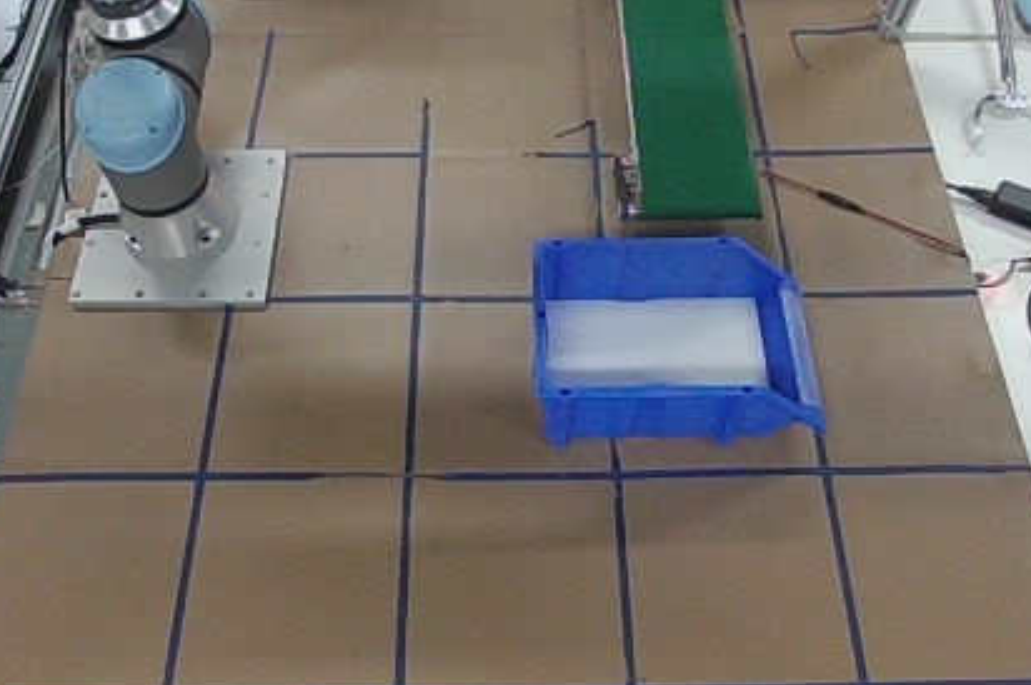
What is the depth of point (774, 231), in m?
1.227
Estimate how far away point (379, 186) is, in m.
1.271
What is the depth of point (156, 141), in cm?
103.1
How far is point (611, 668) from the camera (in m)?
0.956
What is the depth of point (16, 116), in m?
2.226
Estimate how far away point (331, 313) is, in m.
1.179
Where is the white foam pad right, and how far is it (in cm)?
(669, 338), 111.3 cm
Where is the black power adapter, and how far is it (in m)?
(1012, 203), 1.324 m
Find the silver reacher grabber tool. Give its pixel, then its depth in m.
(1012, 98), 1.433 m
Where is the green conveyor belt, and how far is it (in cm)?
(681, 68), 128.8 cm
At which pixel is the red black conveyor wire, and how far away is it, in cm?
(839, 201), 125.2 cm
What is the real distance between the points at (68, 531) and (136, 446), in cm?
11.7
